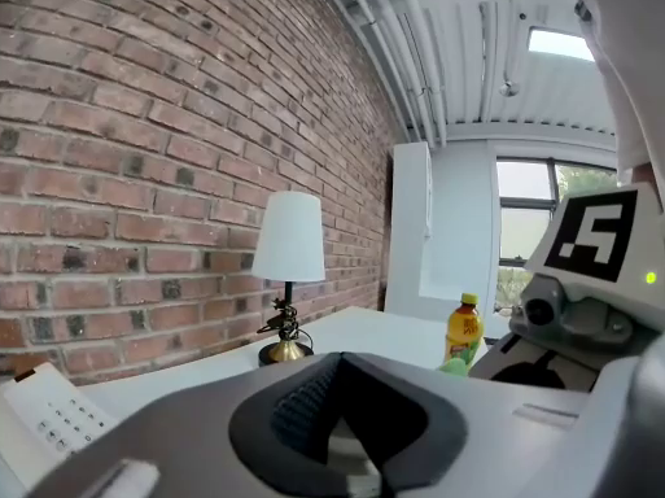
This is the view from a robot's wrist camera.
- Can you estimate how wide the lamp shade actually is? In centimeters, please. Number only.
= 12.5
